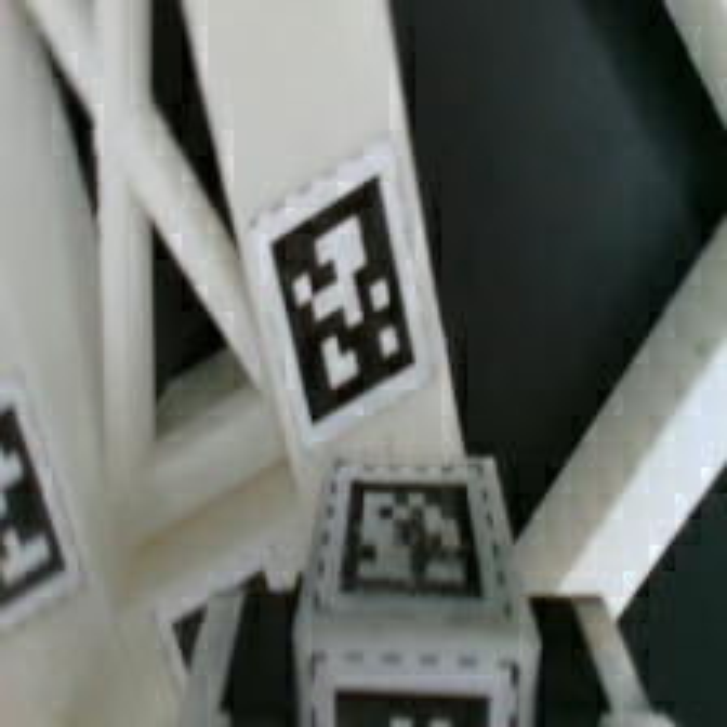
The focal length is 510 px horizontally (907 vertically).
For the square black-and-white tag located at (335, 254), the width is 0.024 m.
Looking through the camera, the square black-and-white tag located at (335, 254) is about 0.086 m away.
